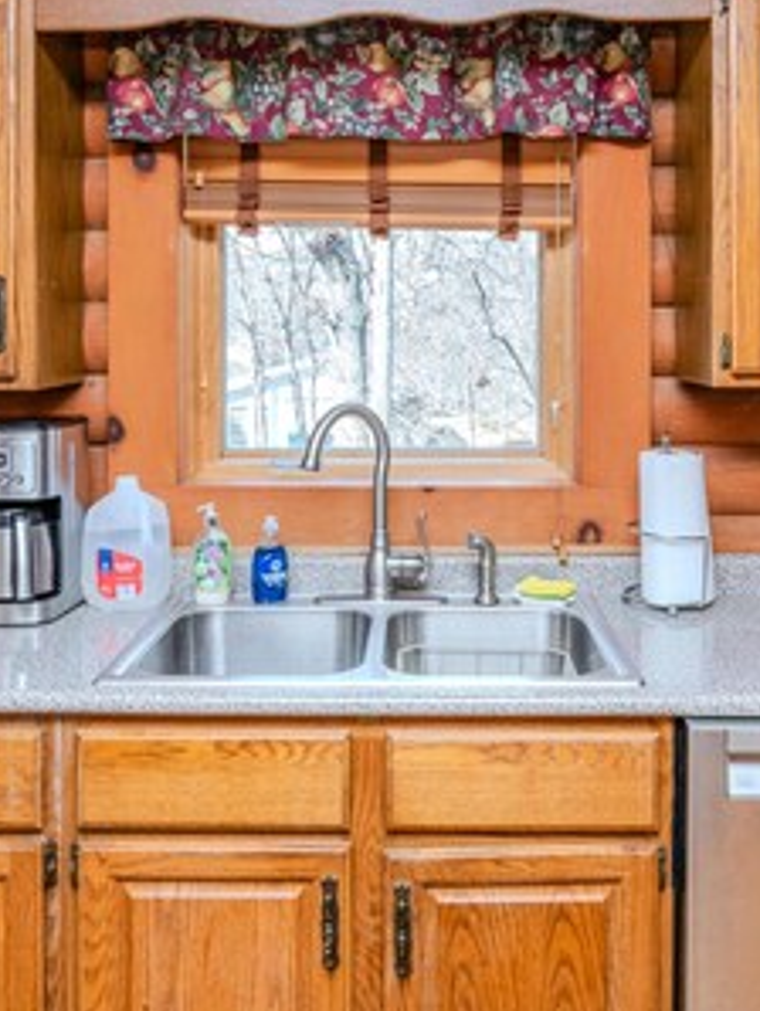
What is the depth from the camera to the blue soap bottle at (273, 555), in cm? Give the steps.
Edge pixels: (271, 515), (270, 604)
True span across the line of sight: about 16.8 cm
Span in pixels = sqrt((271 - 270)^2 + (604 - 515)^2) = 89 px
Focal length: about 1270 px
Depth = focal length * true span / span in pixels = 1270 * 16.8 / 89 = 239.7 cm
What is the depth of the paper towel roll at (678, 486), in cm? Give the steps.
Edge pixels: (674, 446), (674, 538)
True span across the line of sight: about 16.7 cm
Span in pixels = 538 - 446 = 92 px
Depth = focal length * true span / span in pixels = 1270 * 16.7 / 92 = 230.5 cm
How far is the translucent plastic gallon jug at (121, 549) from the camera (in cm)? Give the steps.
Edge pixels: (129, 473), (129, 609)
True span across the line of sight: about 25.3 cm
Span in pixels = 609 - 473 = 136 px
Depth = focal length * true span / span in pixels = 1270 * 25.3 / 136 = 236.3 cm
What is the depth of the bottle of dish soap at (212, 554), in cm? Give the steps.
Edge pixels: (212, 503), (212, 606)
True span across the line of sight: about 19.3 cm
Span in pixels = 606 - 503 = 103 px
Depth = focal length * true span / span in pixels = 1270 * 19.3 / 103 = 238.0 cm
